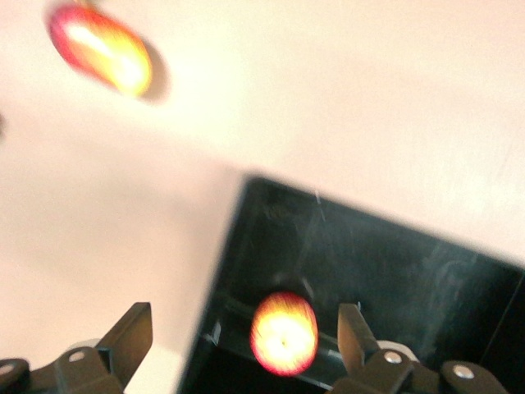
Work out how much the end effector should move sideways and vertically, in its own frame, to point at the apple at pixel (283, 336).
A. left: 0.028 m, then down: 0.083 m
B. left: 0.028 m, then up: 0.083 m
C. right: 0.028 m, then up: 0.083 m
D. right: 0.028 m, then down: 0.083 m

D

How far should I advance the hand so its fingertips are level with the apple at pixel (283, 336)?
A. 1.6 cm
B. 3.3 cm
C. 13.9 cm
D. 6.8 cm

C

